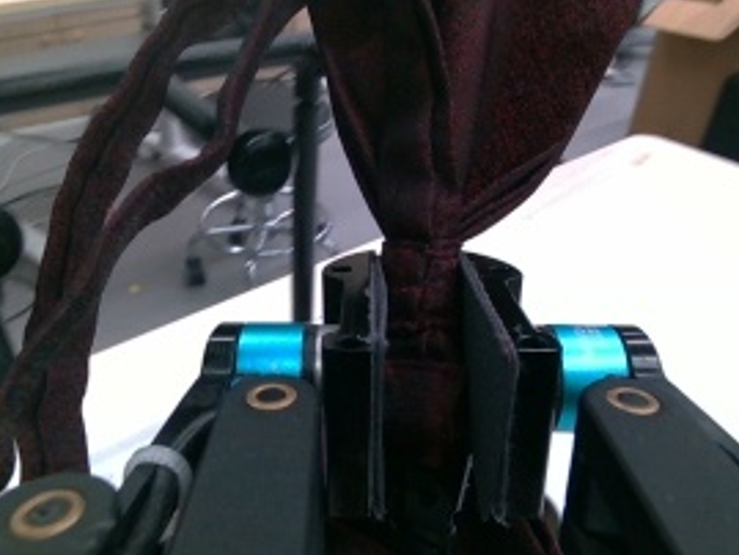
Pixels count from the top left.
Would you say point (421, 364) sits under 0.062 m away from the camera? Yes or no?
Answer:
No.
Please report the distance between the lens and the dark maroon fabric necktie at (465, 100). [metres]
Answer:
0.084 m.
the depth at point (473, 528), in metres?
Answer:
0.086 m.
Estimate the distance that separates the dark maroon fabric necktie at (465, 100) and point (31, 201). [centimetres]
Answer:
193.6 cm.
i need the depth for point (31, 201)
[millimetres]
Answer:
1726 mm.
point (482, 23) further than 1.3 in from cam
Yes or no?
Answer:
Yes.
